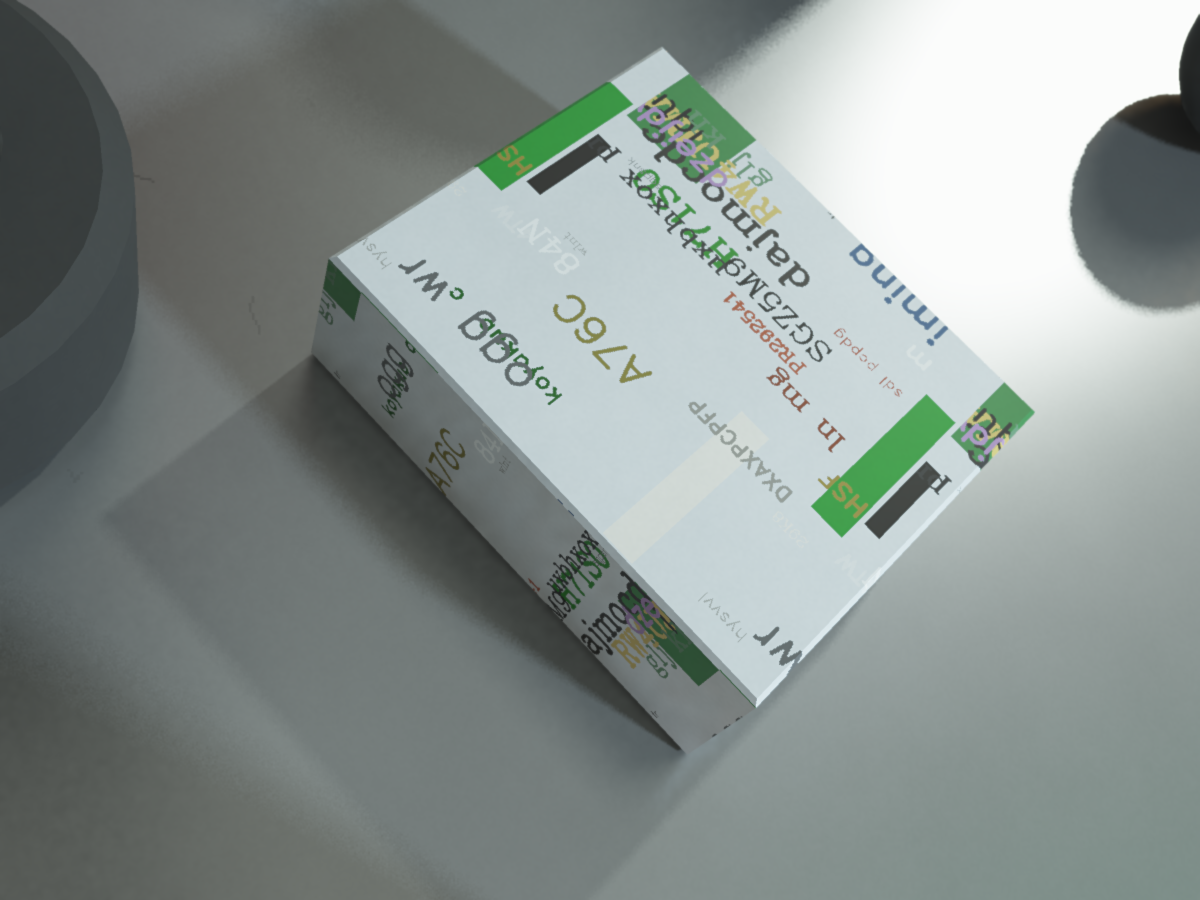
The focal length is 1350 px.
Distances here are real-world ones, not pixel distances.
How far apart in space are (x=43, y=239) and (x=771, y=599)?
0.356ft

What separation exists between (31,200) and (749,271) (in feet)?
0.343

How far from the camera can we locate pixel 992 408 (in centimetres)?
21.4

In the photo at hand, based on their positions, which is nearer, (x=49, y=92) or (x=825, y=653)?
(x=49, y=92)

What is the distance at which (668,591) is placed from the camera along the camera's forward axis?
0.185 meters

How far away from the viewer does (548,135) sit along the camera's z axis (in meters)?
0.213

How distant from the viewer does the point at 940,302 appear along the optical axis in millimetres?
260

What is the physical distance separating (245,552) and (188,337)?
0.037 m

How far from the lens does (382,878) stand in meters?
0.187

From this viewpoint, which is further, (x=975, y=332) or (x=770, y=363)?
(x=975, y=332)

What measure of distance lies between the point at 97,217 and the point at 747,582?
0.330ft

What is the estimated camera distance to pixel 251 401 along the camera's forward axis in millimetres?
212

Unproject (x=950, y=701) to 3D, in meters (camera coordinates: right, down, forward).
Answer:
(0.058, 0.042, 0.224)

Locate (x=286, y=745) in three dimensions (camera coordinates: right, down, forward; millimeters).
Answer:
(-44, 42, 191)

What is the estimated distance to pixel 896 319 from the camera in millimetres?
217

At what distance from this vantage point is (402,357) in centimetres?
19.5

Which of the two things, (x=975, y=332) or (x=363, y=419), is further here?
(x=975, y=332)
